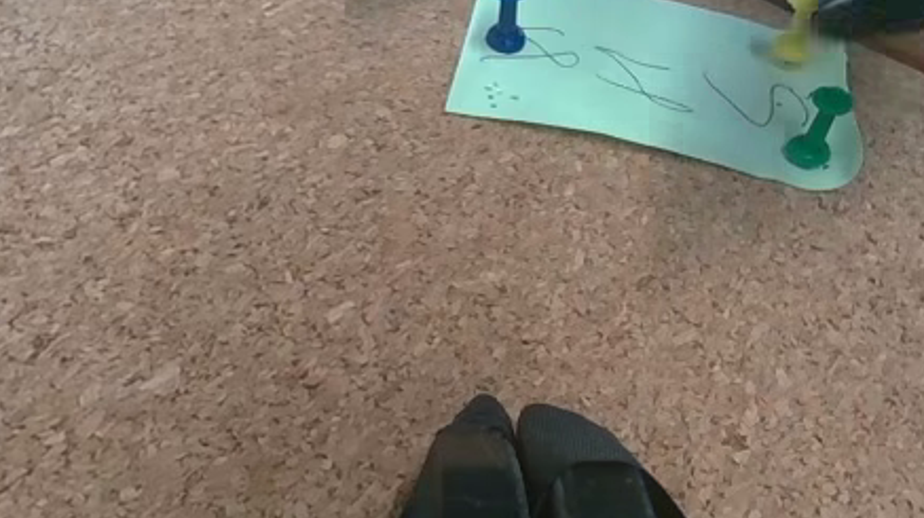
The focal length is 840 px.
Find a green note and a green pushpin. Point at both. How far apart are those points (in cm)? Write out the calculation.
Green note: at (645, 70), depth ~ 15.9 cm
Green pushpin: at (806, 151), depth ~ 14.7 cm
Offset in the image plane ~ 3.2 cm
Depth offset = 15.9 - 14.7 = 1.2 cm
Distance = sqrt(offset in the image plane**2 + depth offset**2) = sqrt(3.2**2 + 1.2**2) = 3.4 cm
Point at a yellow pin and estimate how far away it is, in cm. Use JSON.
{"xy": [791, 45], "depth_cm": 17.0}
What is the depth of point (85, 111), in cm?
13.4
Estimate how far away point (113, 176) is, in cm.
12.6
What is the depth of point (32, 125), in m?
0.131
